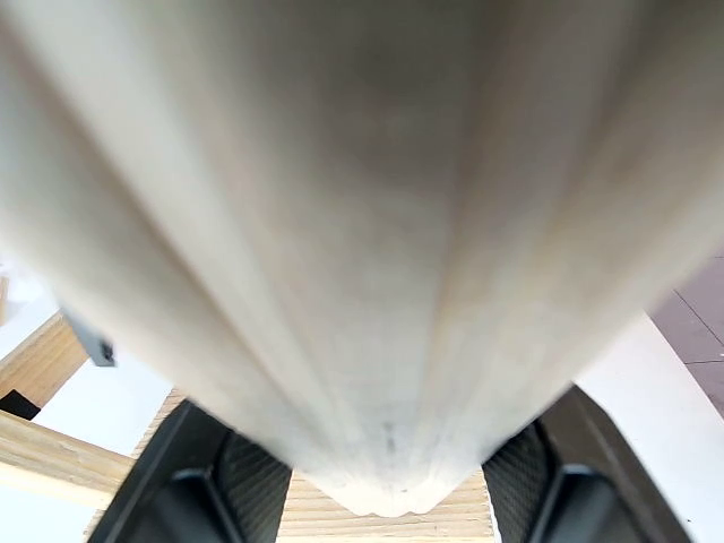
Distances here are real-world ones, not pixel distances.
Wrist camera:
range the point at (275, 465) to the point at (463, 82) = 7 centimeters
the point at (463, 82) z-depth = 3 centimeters
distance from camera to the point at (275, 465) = 7 centimeters
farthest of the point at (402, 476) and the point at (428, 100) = The point at (402, 476)
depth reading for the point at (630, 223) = 4 centimeters
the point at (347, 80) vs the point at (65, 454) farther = The point at (65, 454)
